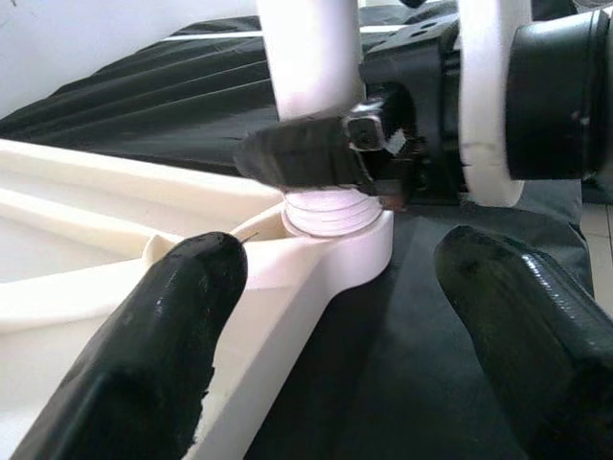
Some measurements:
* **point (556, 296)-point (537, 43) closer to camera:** point (556, 296)
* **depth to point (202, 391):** 2.8 inches
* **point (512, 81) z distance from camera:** 3.7 inches
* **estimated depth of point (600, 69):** 3.5 inches
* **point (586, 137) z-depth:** 3.6 inches
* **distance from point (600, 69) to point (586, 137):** 0.6 inches
